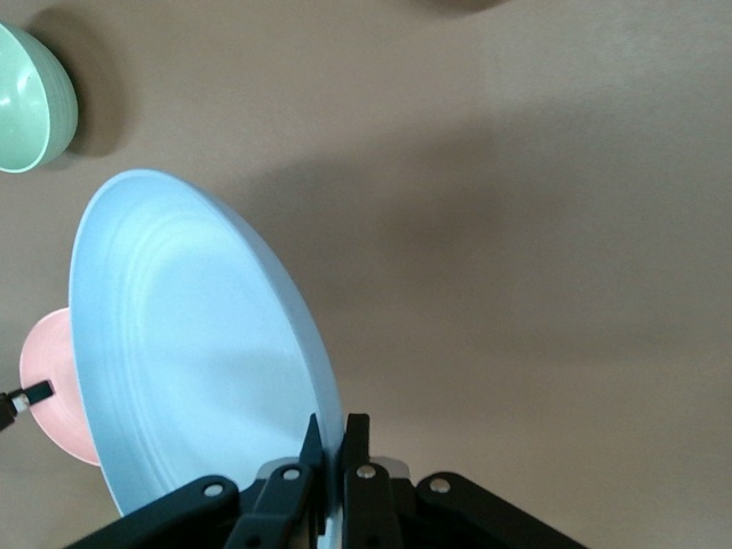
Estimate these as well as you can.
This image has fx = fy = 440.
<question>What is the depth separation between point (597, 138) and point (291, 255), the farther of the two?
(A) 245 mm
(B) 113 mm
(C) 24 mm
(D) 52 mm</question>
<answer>B</answer>
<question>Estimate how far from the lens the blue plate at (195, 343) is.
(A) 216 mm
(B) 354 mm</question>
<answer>A</answer>
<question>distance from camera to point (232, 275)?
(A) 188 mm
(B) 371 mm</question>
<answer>A</answer>
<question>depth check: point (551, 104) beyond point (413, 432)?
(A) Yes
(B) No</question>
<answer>B</answer>
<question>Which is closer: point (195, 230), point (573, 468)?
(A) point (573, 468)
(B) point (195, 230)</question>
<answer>B</answer>
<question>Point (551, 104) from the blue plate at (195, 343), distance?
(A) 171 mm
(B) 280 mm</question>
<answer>B</answer>
